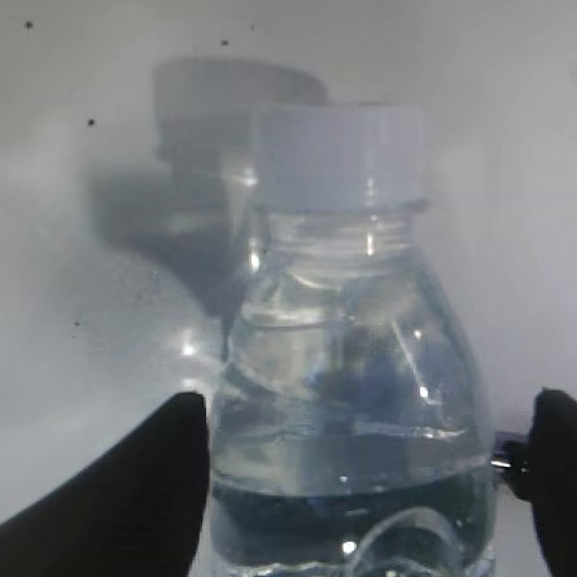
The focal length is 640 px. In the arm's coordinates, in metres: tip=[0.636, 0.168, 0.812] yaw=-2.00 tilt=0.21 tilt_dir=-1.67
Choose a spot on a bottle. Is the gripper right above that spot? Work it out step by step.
Bottle: pixel (353, 433)
Going straight down, the gripper lands at: (343, 367)
Error right in the picture: about 0.001 m
Error up in the picture: about -0.014 m
Picture right, in the arm's axes = (cos(yaw), sin(yaw)) = (cos(-2.00), sin(-2.00)) = (-0.416, -0.909)
Picture up, in the arm's axes = (-sin(yaw), cos(yaw)) = (0.909, -0.416)
Move = error right * picture right + error up * picture up = 0.001 * (-0.416, -0.909) + (-0.014) * (0.909, -0.416) = (-0.013, 0.005) m
Goal = tip + move = (0.636, 0.168) + (-0.013, 0.005) = (0.623, 0.173) m
Distance to move = sqrt((-0.013)^2 + 0.005^2) = 0.014 m
Lined up (within 0.02 m)? 0.014 < 0.02, so yes
